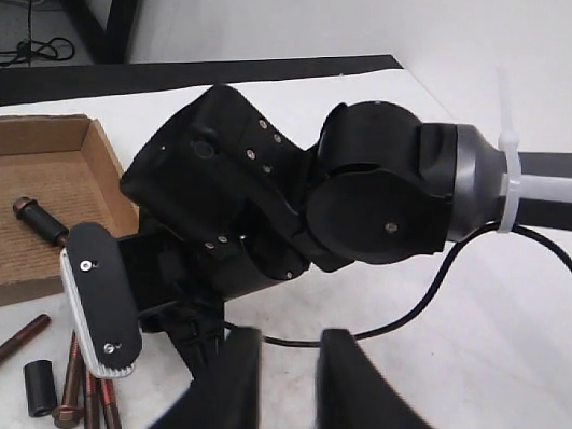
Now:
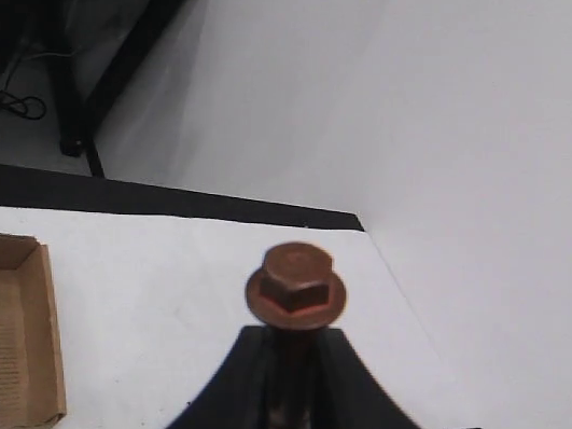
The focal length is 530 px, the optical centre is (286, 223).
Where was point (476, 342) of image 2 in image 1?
[536, 143]
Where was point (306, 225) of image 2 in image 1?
[341, 73]
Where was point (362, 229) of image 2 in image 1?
[400, 66]
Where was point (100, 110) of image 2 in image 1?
[122, 32]
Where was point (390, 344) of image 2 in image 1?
hidden
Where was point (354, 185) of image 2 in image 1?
[383, 23]
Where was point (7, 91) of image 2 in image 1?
[31, 38]
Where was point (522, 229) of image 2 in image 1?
[565, 9]
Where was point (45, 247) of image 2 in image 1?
[97, 121]
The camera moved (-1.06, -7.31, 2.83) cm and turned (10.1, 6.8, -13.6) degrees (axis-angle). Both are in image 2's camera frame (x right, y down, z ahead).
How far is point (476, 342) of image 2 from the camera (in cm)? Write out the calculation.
Match in image 1: (536, 143)
Lens distortion: small
Corrected for the turn = (536, 143) rotated by (-10.1, -6.8, 13.6) degrees = (463, 289)
Disparity in y = 289 - 342 = -53 px
Pixels from centre = 289 - 223 = 66 px
Depth = (focal length * move down - pixels from centre * move ahead) / disparity = (530 * (-7.31) - 66 * 2.83) / (-53) = (-3874.3 - 186.78) / (-53) = -4061.08 / (-53) = 76.6 cm
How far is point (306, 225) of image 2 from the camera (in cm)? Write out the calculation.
Match in image 1: (341, 73)
Lens distortion: small
Corrected for the turn = (341, 73) rotated by (-10.1, -6.8, 13.6) degrees = (299, 179)
Disparity in y = 179 - 225 = -46 px
Pixels from centre = 179 - 223 = -44 px
Depth = (focal length * move down - pixels from centre * move ahead) / disparity = (530 * (-7.31) - (-44) * 2.83) / (-46) = (-3874.3 - (-124.52)) / (-46) = -3749.78 / (-46) = 81.5 cm
